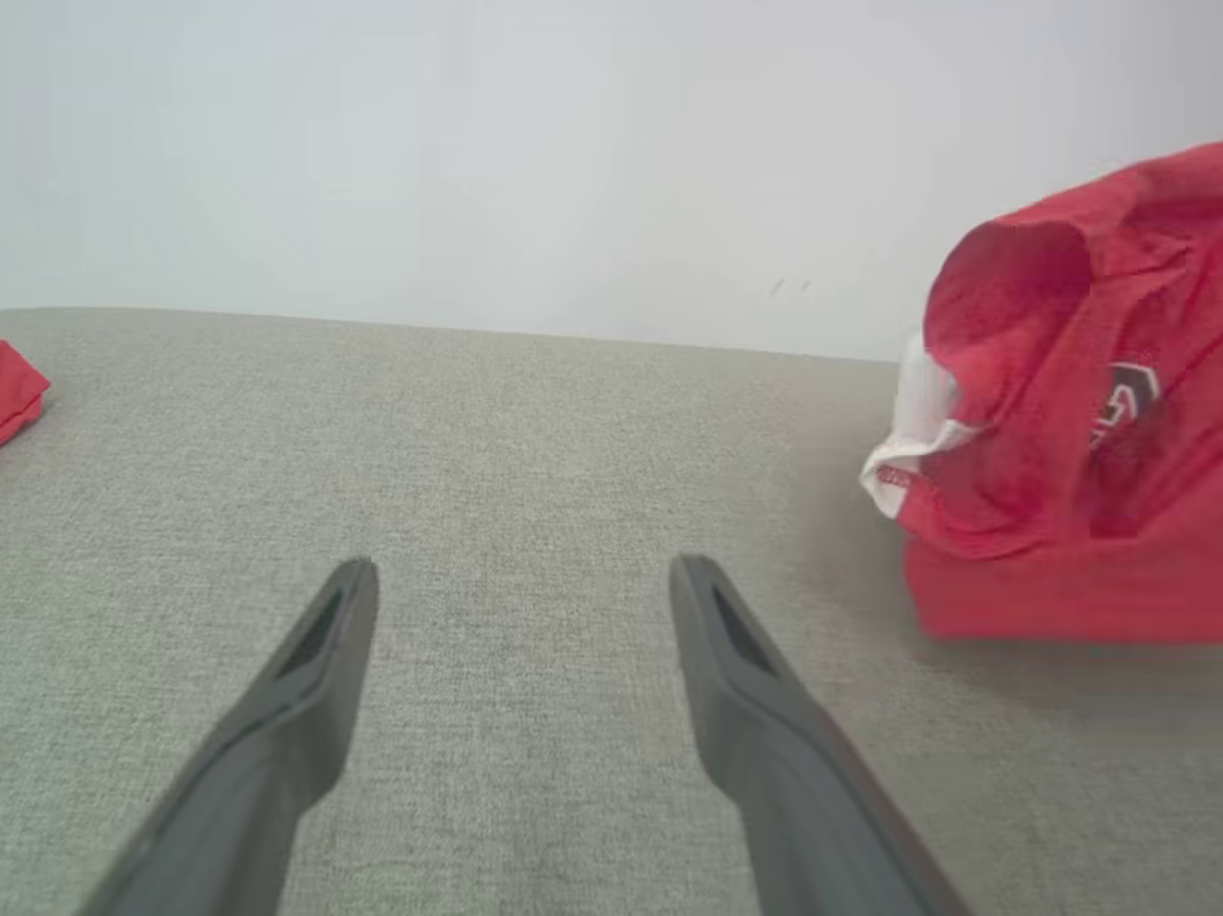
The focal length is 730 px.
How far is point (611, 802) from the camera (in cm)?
18.8
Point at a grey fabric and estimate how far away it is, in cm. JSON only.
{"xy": [1190, 808], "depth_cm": 20.1}
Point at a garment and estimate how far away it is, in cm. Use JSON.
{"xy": [1169, 469], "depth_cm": 19.4}
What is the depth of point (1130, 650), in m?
0.24
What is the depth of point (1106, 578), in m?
0.19
